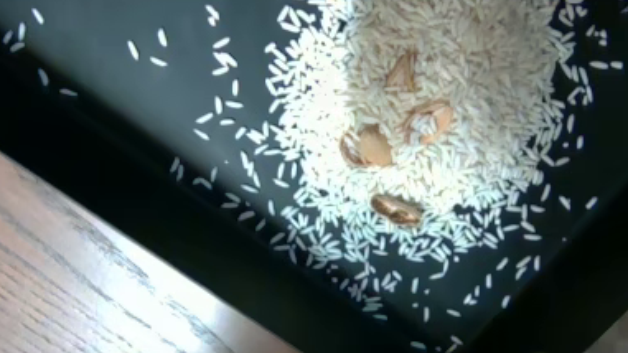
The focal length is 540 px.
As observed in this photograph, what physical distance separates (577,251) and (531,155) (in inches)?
1.80

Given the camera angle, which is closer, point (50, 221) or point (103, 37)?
point (103, 37)

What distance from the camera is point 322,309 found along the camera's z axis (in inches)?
8.49

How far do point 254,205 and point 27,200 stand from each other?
0.305ft

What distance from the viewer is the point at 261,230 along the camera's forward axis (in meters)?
0.218

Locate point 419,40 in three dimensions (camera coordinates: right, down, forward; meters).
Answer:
(0.038, -0.049, 0.193)

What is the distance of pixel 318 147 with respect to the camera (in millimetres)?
207

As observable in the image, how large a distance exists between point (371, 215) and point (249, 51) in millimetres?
78

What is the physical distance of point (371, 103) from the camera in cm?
20.0

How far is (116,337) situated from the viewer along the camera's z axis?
238 millimetres

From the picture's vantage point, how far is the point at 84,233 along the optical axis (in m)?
0.225

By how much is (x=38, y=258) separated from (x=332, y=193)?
0.416ft

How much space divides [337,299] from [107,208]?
9.9cm

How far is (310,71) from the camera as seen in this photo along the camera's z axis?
199 mm

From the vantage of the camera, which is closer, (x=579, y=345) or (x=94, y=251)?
(x=579, y=345)

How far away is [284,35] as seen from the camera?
0.197 metres

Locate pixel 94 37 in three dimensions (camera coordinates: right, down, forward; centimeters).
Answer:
(-8.0, -5.1, 20.0)

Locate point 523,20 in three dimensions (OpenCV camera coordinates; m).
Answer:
(0.076, -0.056, 0.192)

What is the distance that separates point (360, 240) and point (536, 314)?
0.079 meters

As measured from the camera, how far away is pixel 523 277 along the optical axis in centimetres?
22.0
